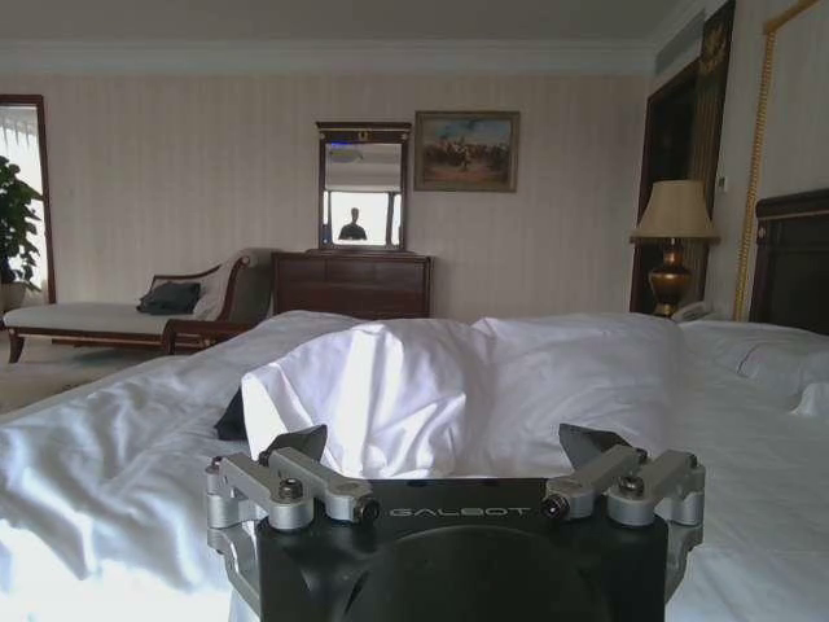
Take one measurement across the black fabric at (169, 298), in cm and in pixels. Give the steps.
Real size ~ 41.3 cm
Edge pixels: (141, 298), (197, 298)
Size in pixels = 197 - 141 = 56 px
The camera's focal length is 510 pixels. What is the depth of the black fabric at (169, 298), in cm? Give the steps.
Depth = focal length * real size / size in pixels = 510 * 41.3 / 56 = 376.1 cm
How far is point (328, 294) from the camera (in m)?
3.737
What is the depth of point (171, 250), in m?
4.299
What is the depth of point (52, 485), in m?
0.658
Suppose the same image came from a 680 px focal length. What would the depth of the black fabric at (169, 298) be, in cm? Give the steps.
Depth = focal length * real size / size in pixels = 680 * 41.3 / 56 = 501.5 cm
